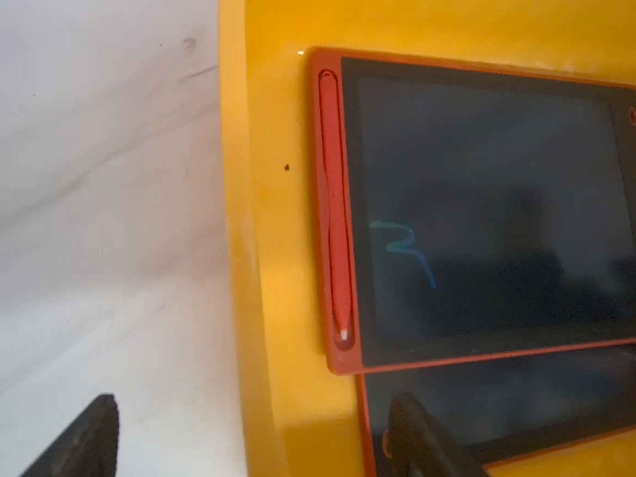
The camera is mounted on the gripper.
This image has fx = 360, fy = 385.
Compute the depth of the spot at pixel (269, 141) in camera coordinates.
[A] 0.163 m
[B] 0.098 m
A
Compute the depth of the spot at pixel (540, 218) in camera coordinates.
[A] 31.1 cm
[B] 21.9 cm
B
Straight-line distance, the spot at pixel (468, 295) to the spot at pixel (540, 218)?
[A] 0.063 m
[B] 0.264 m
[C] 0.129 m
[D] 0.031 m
A
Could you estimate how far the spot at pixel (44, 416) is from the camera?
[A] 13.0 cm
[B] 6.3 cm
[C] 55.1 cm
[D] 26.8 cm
A
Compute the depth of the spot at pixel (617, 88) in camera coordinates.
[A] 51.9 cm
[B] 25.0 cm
B
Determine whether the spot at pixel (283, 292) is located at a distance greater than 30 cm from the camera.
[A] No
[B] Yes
A
